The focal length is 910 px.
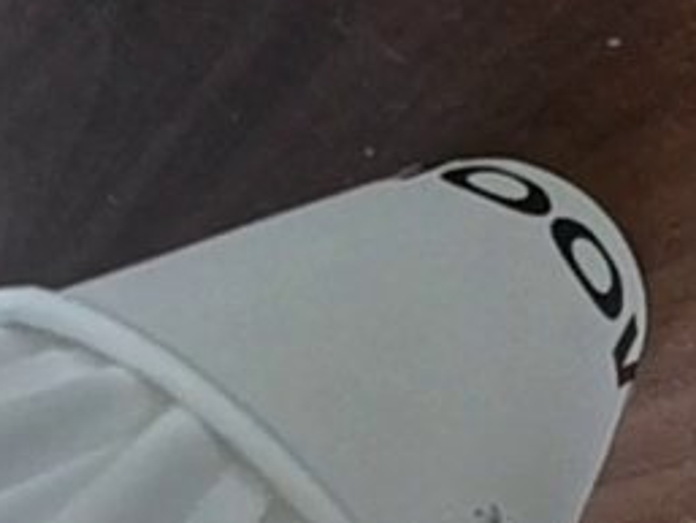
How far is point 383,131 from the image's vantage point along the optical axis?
192mm

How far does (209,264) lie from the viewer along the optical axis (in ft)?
0.346

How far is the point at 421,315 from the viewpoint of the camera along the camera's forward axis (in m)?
0.110

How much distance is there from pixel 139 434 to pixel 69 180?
0.612 ft

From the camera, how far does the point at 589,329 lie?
0.444 ft

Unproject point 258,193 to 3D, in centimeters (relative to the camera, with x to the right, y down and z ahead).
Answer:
(-2.2, -1.6, 22.1)

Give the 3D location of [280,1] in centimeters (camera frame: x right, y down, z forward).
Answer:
(-1.5, -5.7, 19.5)

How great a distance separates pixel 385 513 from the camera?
0.277 feet

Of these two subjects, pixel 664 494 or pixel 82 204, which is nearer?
pixel 664 494

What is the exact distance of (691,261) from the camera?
16.2cm

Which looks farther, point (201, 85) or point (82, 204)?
point (82, 204)

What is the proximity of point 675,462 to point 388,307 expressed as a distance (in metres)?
0.103

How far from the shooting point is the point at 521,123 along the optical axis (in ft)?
0.565

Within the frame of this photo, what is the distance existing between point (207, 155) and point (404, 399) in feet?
0.466

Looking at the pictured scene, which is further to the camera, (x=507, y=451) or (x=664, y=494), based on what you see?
(x=664, y=494)

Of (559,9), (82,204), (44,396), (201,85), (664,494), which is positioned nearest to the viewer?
(44,396)

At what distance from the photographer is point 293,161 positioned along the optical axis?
0.691 feet

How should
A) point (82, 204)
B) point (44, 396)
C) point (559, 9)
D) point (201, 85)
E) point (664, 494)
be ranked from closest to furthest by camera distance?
1. point (44, 396)
2. point (559, 9)
3. point (664, 494)
4. point (201, 85)
5. point (82, 204)

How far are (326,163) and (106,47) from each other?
0.248 ft

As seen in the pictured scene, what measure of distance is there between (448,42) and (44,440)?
0.388 feet

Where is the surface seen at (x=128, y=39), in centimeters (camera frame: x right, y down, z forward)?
(-5.8, -5.7, 22.9)

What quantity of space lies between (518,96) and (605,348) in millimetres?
55

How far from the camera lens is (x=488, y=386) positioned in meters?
0.108
